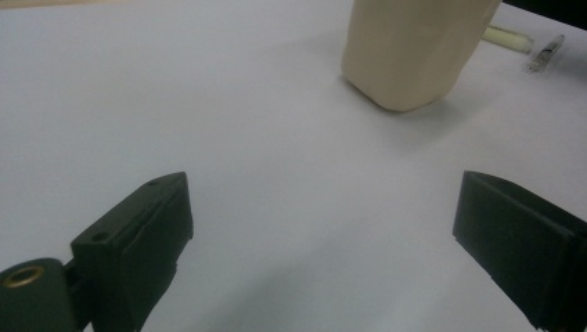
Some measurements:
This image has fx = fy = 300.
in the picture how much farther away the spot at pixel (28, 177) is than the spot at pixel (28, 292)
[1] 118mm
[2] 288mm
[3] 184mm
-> [1] 118mm
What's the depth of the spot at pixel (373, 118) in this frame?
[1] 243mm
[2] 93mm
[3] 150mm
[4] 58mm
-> [1] 243mm
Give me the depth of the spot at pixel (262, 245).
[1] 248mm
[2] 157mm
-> [2] 157mm
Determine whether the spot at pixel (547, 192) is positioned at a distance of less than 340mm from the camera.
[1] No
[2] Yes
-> [2] Yes
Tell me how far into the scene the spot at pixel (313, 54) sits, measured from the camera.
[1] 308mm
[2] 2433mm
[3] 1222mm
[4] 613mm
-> [1] 308mm
